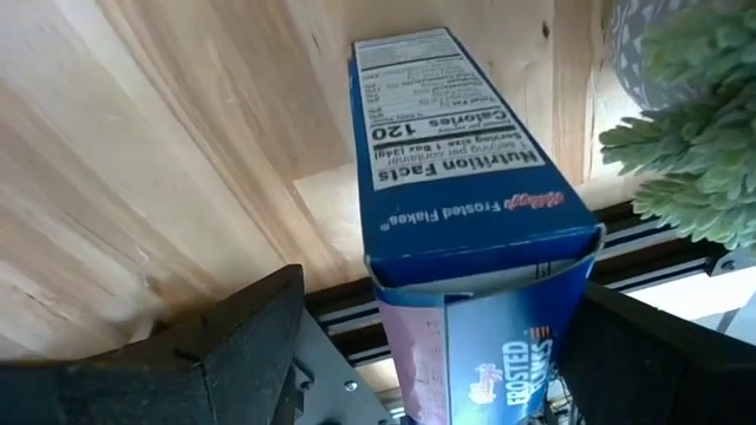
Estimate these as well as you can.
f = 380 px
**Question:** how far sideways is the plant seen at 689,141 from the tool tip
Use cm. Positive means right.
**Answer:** +6.9

